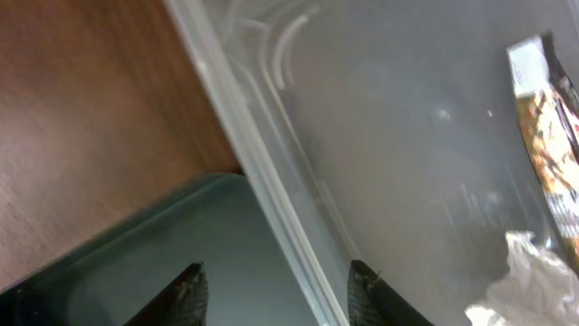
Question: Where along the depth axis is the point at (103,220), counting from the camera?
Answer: about 18.4 centimetres

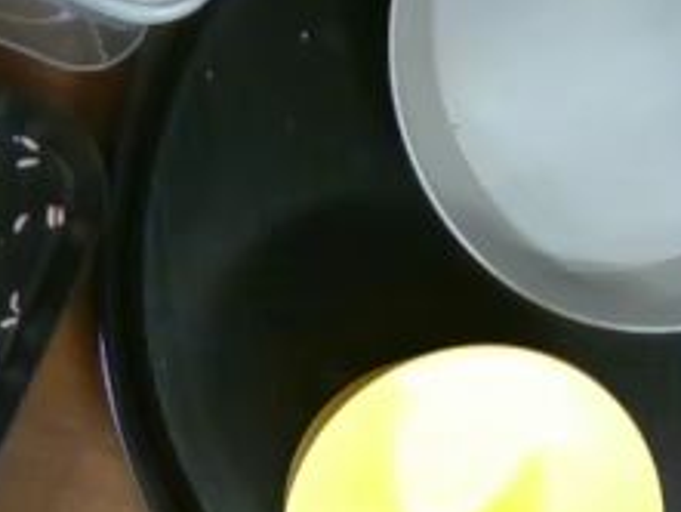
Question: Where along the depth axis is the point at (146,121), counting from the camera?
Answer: about 31.1 centimetres

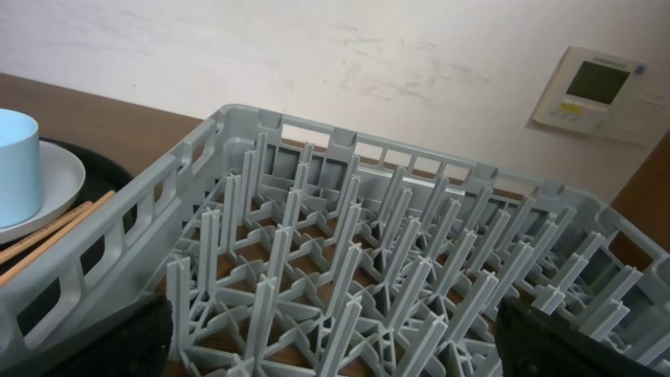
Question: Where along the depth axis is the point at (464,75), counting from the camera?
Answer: about 56.1 centimetres

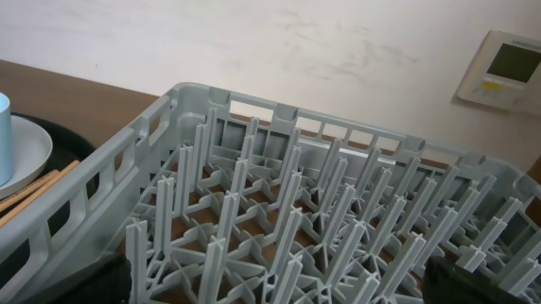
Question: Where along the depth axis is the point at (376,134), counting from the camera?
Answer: about 45.7 centimetres

